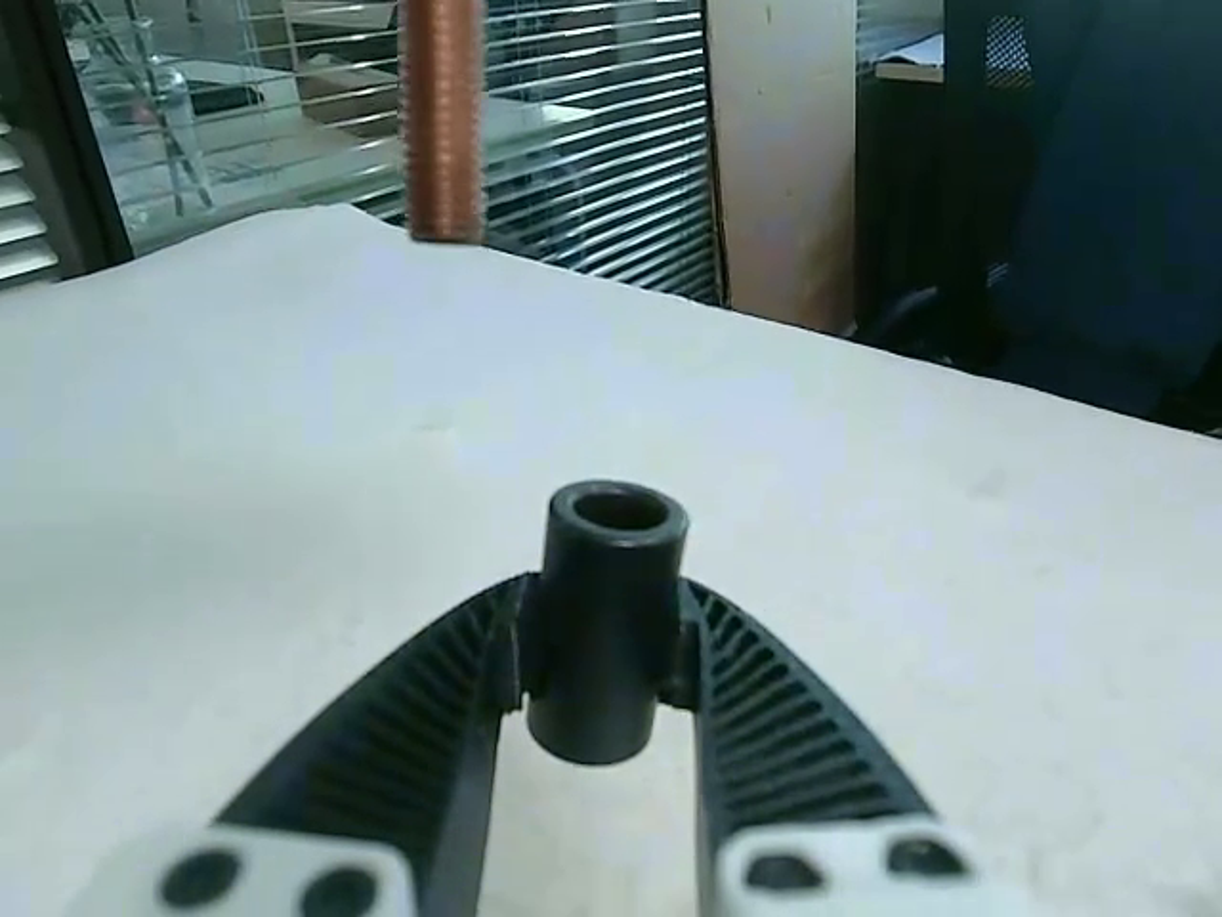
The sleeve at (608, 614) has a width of 0.9 inches.
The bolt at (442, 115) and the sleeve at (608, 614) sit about 2.6 inches from each other.
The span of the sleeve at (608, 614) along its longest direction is 1.7 inches.
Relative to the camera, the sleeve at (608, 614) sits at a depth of 4.7 inches.
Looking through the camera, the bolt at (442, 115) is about 3.5 inches away.
